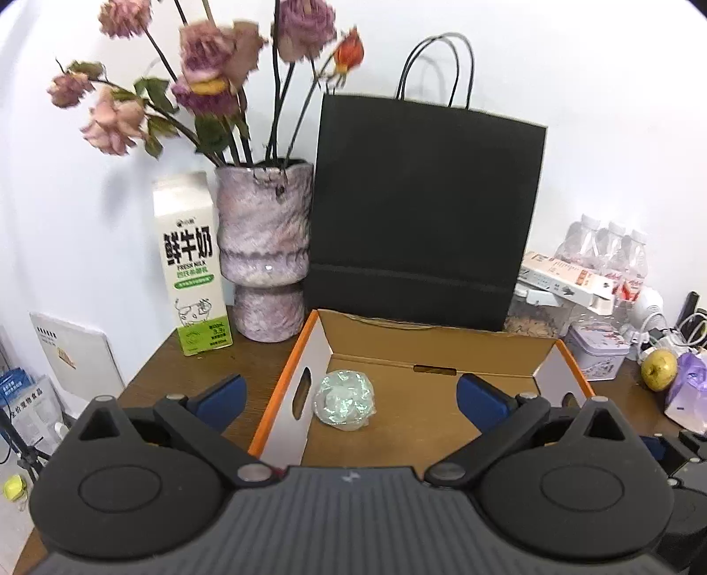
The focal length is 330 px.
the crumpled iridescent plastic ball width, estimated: 6 centimeters
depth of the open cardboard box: 30 centimeters
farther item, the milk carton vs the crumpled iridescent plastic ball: The milk carton
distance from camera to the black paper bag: 35 centimeters
